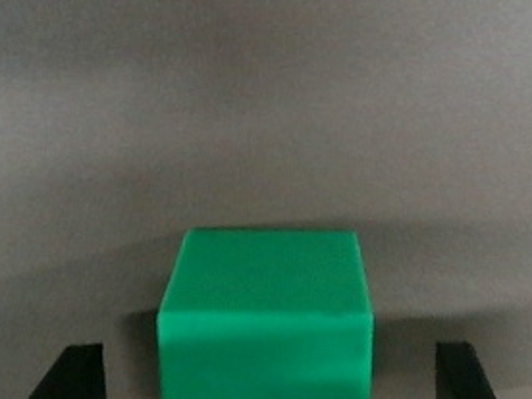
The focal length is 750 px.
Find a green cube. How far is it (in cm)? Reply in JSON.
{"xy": [265, 326], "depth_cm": 12.2}
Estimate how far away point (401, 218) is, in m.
0.15
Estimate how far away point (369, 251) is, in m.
0.15
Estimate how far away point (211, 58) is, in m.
0.14
